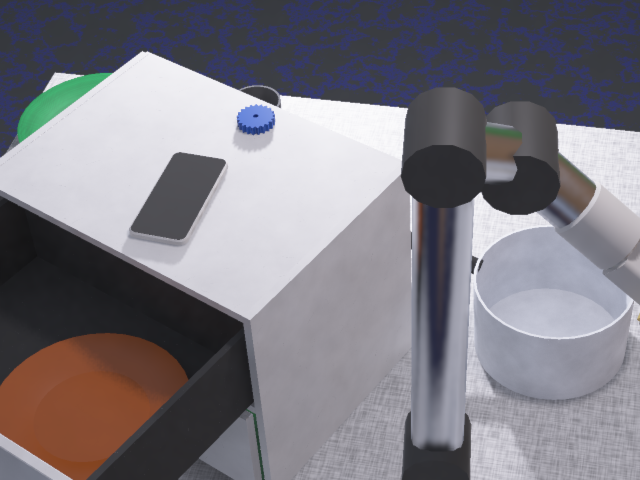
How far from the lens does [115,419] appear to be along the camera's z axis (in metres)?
1.563

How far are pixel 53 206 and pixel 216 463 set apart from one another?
1.191 feet

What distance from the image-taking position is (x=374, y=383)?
1.787 meters

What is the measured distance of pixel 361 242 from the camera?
1.605m

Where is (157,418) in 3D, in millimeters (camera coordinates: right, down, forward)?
(-164, 180, 1427)

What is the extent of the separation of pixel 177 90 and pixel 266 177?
208mm

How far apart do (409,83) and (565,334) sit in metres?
1.635

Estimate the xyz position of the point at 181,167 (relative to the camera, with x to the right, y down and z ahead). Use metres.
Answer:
(-0.161, -0.084, 1.638)

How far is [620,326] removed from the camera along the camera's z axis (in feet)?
5.622

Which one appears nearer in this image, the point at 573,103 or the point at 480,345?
the point at 480,345

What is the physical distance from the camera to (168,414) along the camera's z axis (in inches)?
56.67

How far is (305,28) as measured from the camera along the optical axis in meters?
3.581

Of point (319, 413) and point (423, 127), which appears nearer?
point (423, 127)

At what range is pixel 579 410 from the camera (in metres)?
1.749

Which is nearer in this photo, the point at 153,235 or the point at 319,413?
the point at 153,235

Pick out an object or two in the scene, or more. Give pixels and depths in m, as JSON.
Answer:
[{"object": "phone", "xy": [179, 198], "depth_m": 1.599}, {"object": "plate", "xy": [86, 398], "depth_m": 1.588}]

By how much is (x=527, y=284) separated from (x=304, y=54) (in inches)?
67.73

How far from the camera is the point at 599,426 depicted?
172.9 cm
